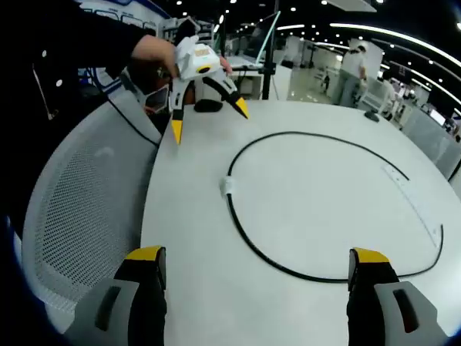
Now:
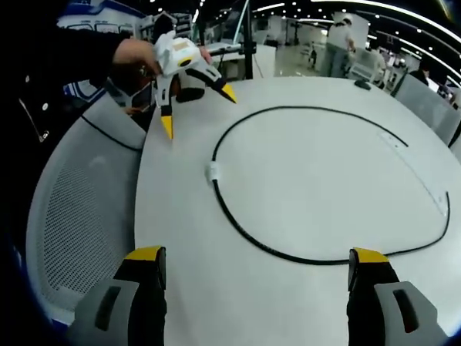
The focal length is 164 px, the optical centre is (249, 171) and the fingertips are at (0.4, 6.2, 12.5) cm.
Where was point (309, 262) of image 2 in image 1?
[311, 279]
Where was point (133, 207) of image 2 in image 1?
[143, 205]
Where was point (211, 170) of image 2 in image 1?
[226, 184]
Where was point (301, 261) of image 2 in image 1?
[304, 277]
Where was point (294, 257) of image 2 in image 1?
[297, 273]
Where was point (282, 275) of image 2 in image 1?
[284, 288]
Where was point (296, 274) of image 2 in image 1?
[297, 289]
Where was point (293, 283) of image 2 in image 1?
[294, 297]
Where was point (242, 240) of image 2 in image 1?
[250, 253]
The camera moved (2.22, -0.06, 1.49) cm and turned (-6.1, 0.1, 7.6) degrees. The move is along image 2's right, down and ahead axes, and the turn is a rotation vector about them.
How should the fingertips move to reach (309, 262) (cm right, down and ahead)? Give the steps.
Same point in image 1: (311, 279)
Lens distortion: too large to triangulate
Depth by eye: about 16.1 cm
Right of the camera: about 7.0 cm
Down from the camera: about 10.7 cm
From the fingertips = (right, down, depth) - fingertips = (7.0, 10.7, 16.1) - (0.4, 6.2, 12.5) = (6.6, 4.5, 3.6) cm
Between the fingers? no
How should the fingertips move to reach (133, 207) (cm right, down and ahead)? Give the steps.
Same point in image 1: (143, 205)
Lens distortion: too large to triangulate
Depth by eye: about 23.5 cm
Right of the camera: about -21.0 cm
Down from the camera: about 6.6 cm
From the fingertips = (right, down, depth) - fingertips = (-21.0, 6.6, 23.5) - (0.4, 6.2, 12.5) = (-21.4, 0.4, 11.0) cm
Between the fingers? no
